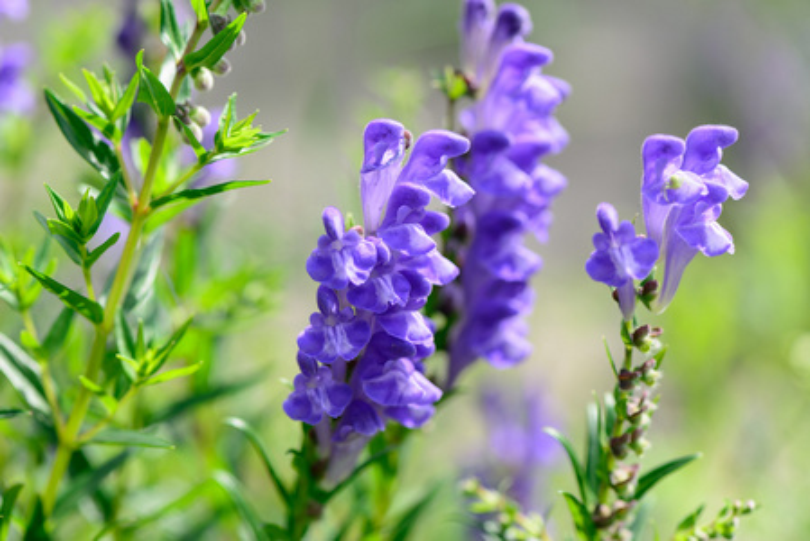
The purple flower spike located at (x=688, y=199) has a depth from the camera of 21.3 centimetres.
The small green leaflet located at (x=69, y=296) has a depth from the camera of 21.1 centimetres.
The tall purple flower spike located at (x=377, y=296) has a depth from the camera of 21.2 centimetres.
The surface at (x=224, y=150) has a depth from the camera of 21.3 centimetres.
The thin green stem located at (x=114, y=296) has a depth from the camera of 22.0 centimetres.
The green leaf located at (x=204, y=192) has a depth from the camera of 21.1 centimetres.
